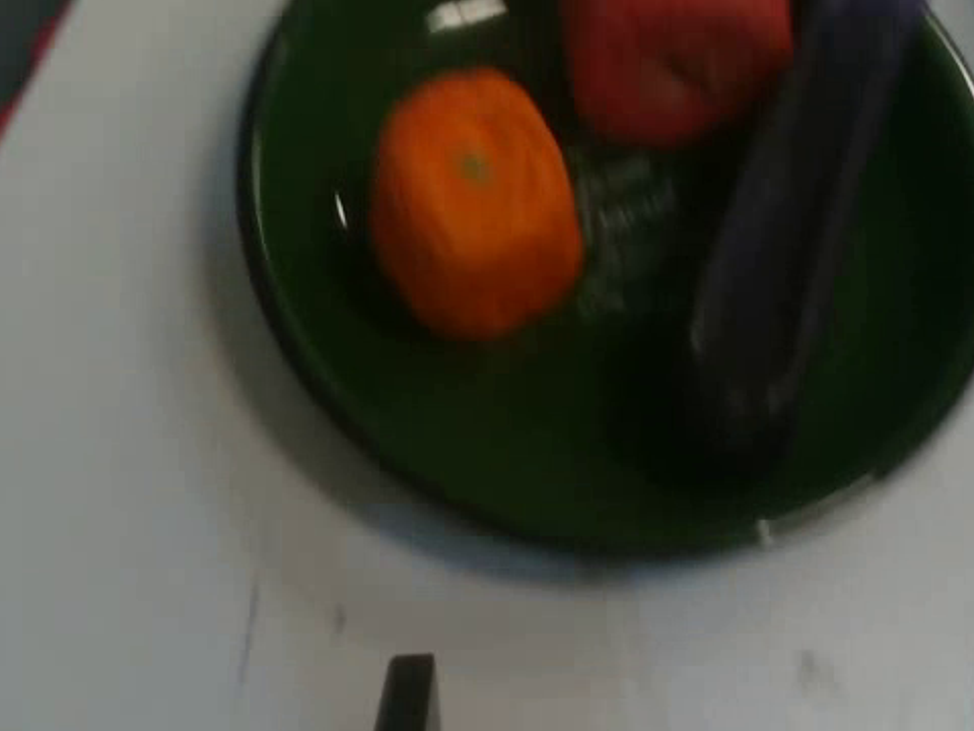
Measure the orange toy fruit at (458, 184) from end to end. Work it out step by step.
Real size: about 7.2 cm
Endpoints: (413, 93), (527, 322)
Apparent size = sqrt((527 - 413)^2 + (322 - 93)^2) = 256 px
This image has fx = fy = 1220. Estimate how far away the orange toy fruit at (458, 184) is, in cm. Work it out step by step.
Depth = focal length * real size / apparent size = 1220 * 7.2 / 256 = 34.3 cm
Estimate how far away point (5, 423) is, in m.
0.345
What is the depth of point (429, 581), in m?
0.342
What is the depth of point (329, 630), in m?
0.336
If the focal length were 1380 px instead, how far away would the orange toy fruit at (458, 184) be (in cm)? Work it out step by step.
Depth = focal length * real size / apparent size = 1380 * 7.2 / 256 = 38.8 cm
